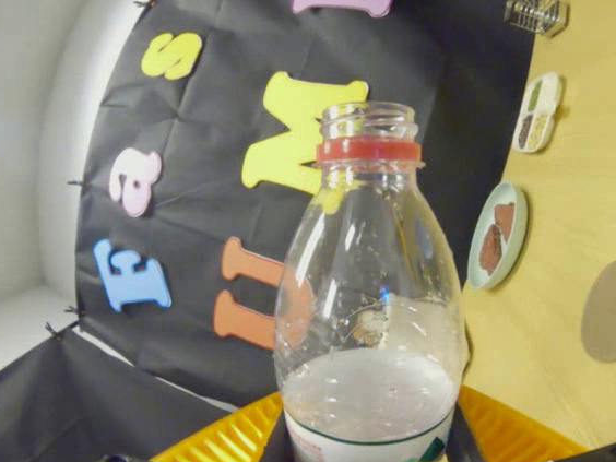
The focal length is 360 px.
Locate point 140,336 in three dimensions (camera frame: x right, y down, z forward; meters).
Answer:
(-0.622, 0.422, 1.147)

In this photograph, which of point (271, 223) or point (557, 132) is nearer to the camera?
point (557, 132)

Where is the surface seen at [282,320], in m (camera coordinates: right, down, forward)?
(-0.008, 0.030, 0.104)

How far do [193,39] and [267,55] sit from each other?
0.320 meters

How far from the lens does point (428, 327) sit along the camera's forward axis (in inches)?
3.57

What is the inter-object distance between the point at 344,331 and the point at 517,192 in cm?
53.3

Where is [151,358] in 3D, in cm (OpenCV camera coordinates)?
(-57.1, 49.8, 110.6)

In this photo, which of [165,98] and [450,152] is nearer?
[450,152]

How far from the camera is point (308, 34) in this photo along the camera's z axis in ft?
2.737

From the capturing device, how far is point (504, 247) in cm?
49.7

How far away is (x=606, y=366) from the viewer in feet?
0.638

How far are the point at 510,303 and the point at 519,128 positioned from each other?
38.2cm

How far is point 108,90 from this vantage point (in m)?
1.133

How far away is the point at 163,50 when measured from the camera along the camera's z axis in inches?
40.26

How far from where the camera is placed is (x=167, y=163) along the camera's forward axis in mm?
1034

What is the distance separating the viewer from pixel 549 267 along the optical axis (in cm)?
36.2

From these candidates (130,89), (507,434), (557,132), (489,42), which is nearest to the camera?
(507,434)

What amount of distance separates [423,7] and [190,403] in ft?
4.773

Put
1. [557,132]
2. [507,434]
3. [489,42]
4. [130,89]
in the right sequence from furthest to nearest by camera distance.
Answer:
[130,89]
[489,42]
[557,132]
[507,434]

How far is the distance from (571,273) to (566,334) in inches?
3.09

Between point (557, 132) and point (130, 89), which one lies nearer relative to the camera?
point (557, 132)

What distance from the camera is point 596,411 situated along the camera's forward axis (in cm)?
17.9

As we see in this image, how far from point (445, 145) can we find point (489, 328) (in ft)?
1.530
